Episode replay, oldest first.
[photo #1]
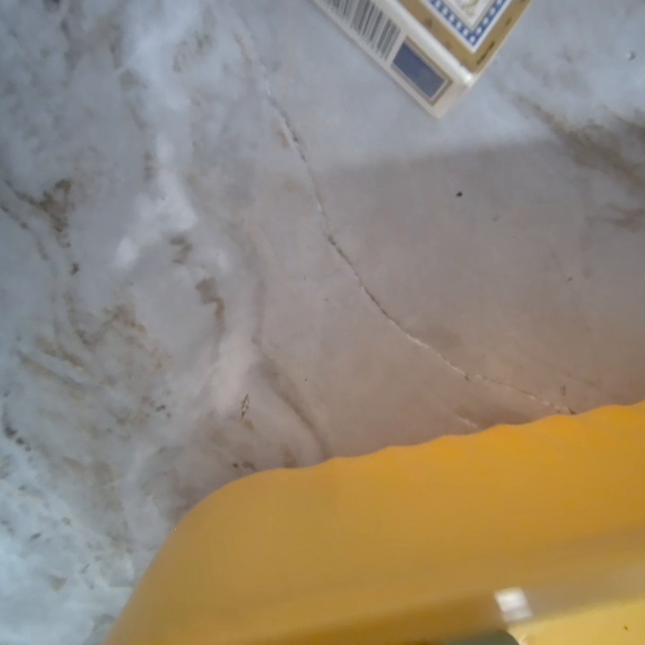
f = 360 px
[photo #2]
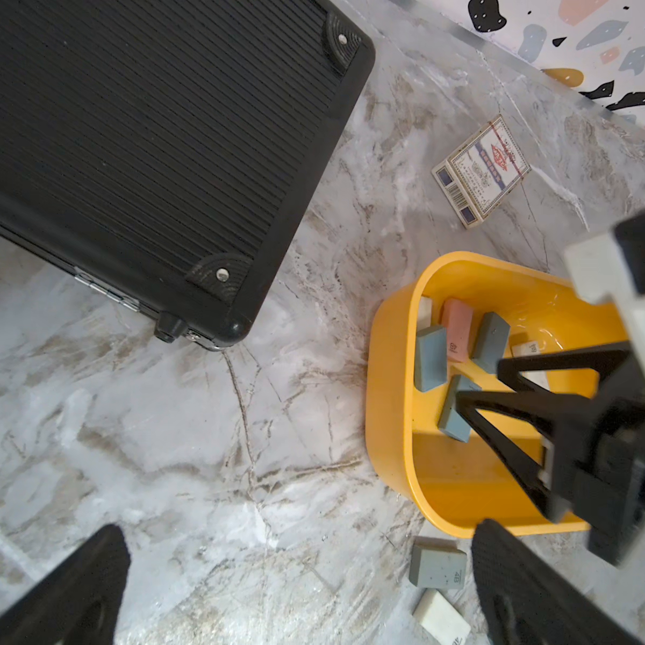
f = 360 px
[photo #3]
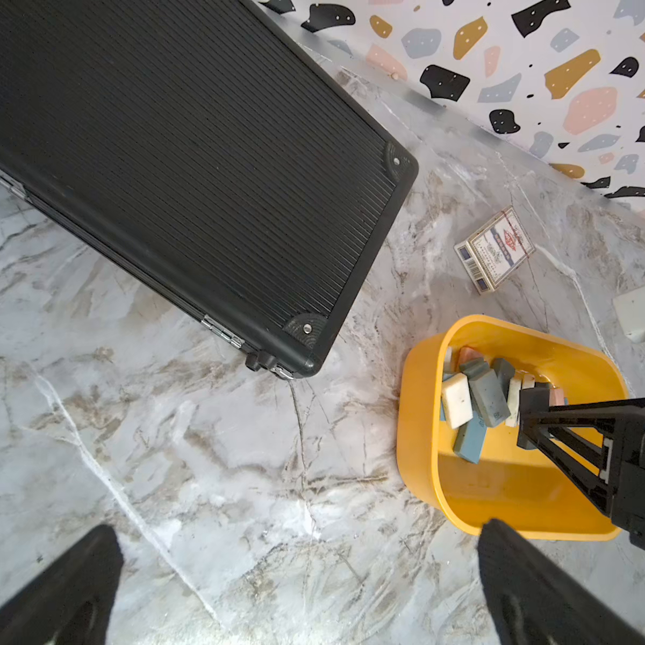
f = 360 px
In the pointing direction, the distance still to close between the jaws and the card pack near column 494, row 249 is 12.7in.
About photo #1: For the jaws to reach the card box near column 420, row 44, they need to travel 1.0in right, 4.1in up and 1.2in forward.
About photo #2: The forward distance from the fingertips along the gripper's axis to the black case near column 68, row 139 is 4.6in.
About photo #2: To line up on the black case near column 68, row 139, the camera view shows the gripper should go up.
